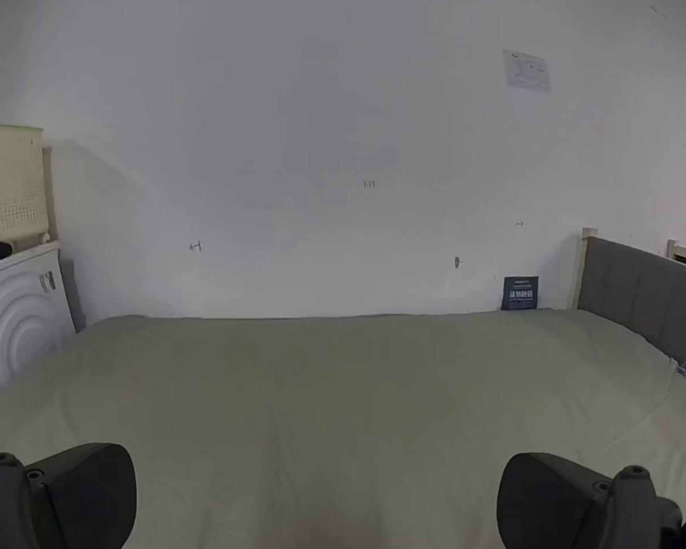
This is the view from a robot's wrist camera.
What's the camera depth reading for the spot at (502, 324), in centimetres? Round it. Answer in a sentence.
The depth is 105 cm.
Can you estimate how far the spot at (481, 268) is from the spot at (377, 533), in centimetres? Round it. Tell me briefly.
Roughly 106 cm.
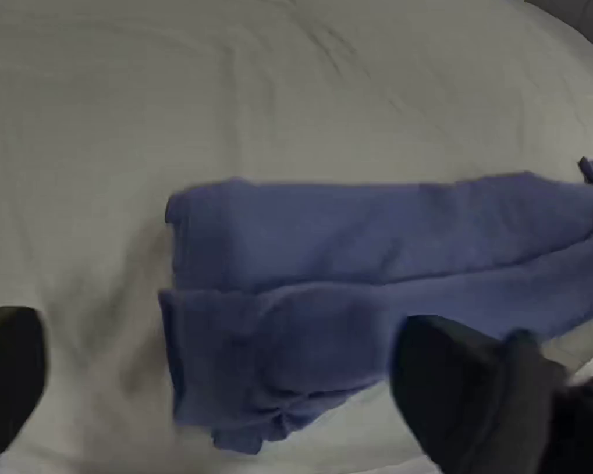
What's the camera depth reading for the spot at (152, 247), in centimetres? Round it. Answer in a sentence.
The depth is 18 cm.
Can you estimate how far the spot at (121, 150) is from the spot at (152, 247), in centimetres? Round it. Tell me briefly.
Roughly 8 cm.
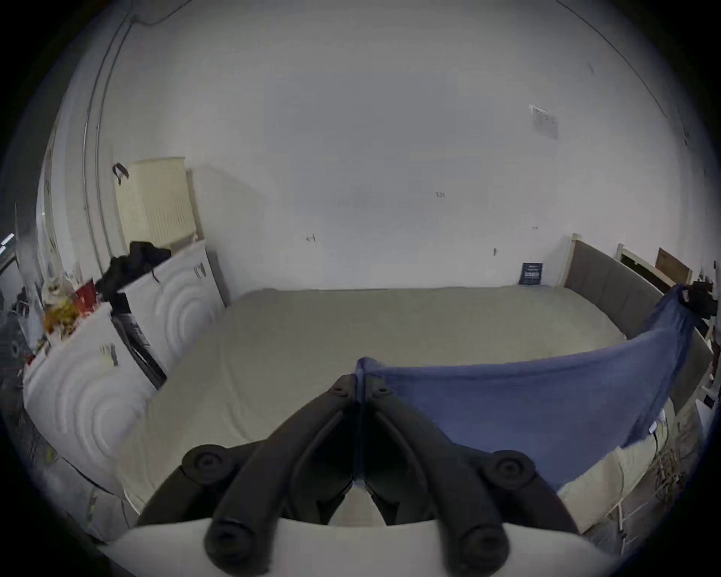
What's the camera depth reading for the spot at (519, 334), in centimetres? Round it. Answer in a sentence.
The depth is 67 cm.
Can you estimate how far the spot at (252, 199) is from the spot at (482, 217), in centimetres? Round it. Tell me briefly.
Roughly 118 cm.
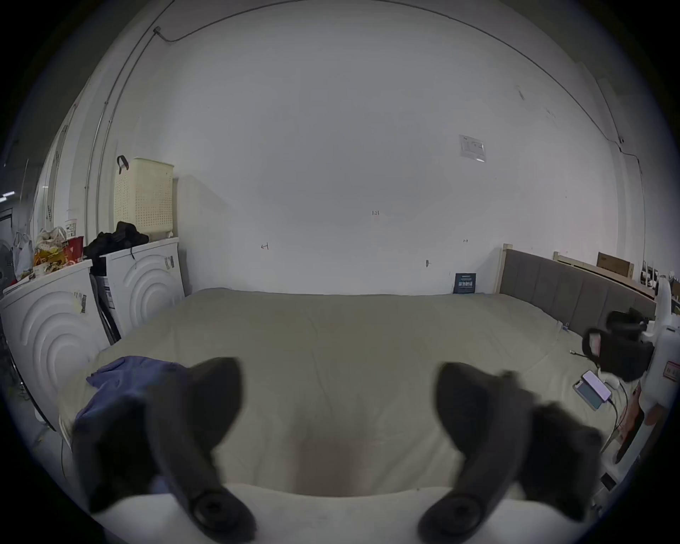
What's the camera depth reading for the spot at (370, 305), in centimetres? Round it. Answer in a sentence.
The depth is 98 cm.
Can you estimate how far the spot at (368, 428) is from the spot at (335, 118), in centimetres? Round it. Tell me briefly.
Roughly 137 cm.
